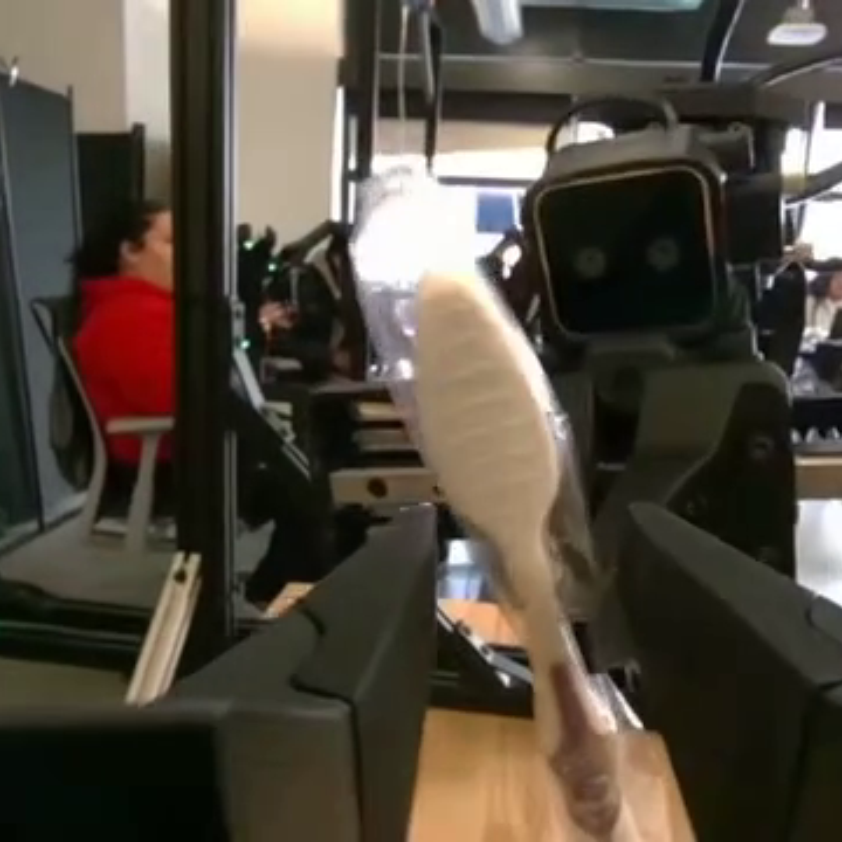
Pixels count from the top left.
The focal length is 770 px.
**Where along the depth axis is the toothbrush, counting from the camera? [cm]**
Roughly 9.9 cm.

**How far laterally do the gripper fingers have to travel to be aligned with the toothbrush? [cm]**
Maybe 0.9 cm left.

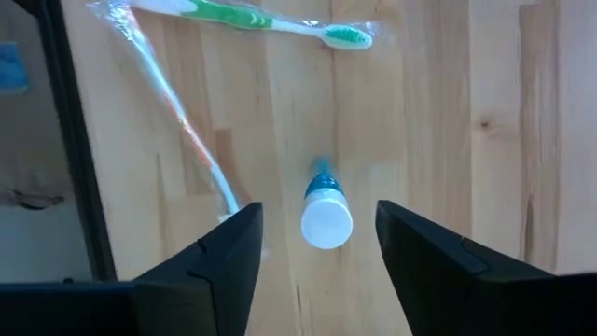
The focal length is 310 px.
**Where along the depth axis is the white cap, counting from the camera? [cm]**
Roughly 13.2 cm.

**How far laterally do the gripper fingers have to travel to be aligned with the toothbrush at 345,37? [cm]**
Maybe 2.2 cm right.

